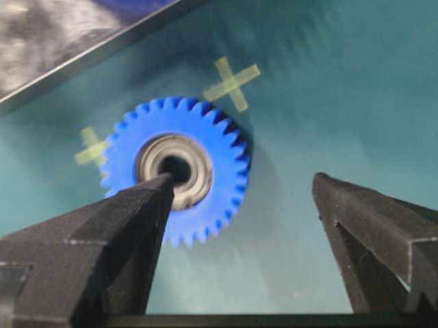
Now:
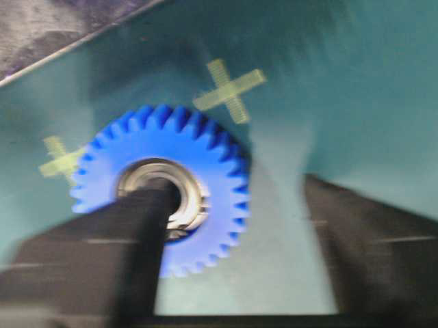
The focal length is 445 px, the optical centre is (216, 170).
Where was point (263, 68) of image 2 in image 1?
[260, 64]
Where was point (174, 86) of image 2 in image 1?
[188, 81]
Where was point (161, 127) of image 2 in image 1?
[175, 107]
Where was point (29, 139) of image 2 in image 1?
[70, 129]
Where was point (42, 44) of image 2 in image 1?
[85, 39]
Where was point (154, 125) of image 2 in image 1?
[170, 105]
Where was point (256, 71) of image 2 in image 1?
[255, 66]
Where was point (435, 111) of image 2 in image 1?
[406, 95]
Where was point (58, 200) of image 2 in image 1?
[90, 183]
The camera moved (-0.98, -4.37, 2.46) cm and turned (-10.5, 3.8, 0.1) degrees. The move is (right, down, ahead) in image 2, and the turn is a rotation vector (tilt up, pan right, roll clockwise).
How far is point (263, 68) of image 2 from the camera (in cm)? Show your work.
In image 1: (260, 64)
Lens distortion: small
Without the rotation = (260, 64) rotated by (10.5, -3.8, -0.1) degrees = (232, -27)
Parallax in y = -27 - 68 = -95 px
Pixels from centre = -27 - 170 = -197 px
Depth = (focal length * move down - pixels from centre * move ahead) / parallax = (445 * (-4.37) - (-197) * 2.46) / (-95) = (-1944.65 - (-484.62)) / (-95) = -1460.03 / (-95) = 15.4 cm
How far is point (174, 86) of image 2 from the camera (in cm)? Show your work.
In image 1: (188, 81)
Lens distortion: small
Without the rotation = (188, 81) rotated by (10.5, -3.8, -0.1) degrees = (155, -9)
Parallax in y = -9 - 86 = -95 px
Pixels from centre = -9 - 170 = -179 px
Depth = (focal length * move down - pixels from centre * move ahead) / parallax = (445 * (-4.37) - (-179) * 2.46) / (-95) = (-1944.65 - (-440.34)) / (-95) = -1504.31 / (-95) = 15.8 cm
